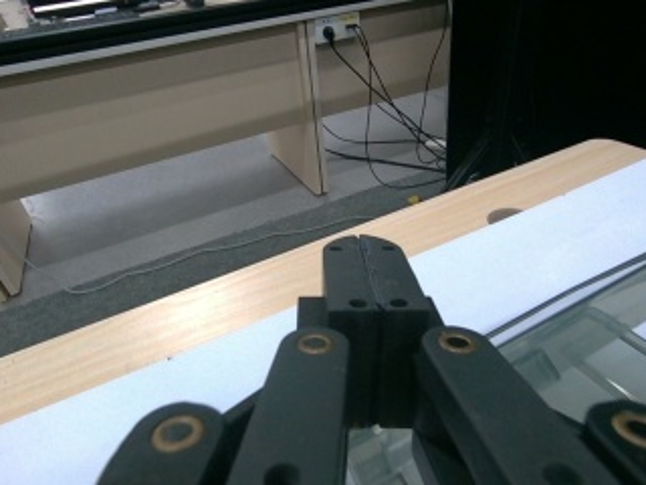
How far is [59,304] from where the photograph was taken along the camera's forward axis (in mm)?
1399

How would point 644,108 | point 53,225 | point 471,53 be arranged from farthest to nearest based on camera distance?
1. point 53,225
2. point 471,53
3. point 644,108

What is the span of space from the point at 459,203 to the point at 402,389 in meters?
0.428

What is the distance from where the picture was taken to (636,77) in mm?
1078

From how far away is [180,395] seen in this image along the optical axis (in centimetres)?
28.7

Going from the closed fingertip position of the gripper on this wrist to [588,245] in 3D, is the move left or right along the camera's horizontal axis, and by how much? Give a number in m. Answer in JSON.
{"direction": "right", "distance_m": 0.219}

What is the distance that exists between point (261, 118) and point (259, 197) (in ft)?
1.307

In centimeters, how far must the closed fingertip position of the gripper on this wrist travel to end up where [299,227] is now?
153.9

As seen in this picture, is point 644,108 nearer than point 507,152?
Yes

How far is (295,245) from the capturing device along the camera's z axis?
5.118 feet

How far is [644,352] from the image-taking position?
23.4 cm

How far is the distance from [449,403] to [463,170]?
150.0 centimetres

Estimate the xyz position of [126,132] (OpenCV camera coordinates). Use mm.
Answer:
(-628, -351, 1384)

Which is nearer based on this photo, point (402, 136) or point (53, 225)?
point (53, 225)

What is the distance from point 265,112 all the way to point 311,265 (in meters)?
1.264

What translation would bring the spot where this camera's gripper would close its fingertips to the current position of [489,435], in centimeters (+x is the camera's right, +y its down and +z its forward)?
(1.0, 1.6, -6.1)

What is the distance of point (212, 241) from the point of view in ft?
5.320

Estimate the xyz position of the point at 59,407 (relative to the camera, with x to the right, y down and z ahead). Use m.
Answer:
(-0.175, 0.110, 0.288)

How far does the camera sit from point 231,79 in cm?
144.7

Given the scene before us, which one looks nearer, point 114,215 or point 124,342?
point 124,342

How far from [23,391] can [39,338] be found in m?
1.146

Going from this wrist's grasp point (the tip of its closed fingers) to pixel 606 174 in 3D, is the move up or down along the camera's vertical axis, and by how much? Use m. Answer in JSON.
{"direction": "up", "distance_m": 0.085}

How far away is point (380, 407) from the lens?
0.086 meters

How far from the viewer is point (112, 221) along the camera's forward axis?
1821 millimetres

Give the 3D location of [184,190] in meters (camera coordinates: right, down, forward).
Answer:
(-0.633, -0.236, 1.995)

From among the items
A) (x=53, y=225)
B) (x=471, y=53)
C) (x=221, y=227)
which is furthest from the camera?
(x=53, y=225)

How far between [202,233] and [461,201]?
1.343 m
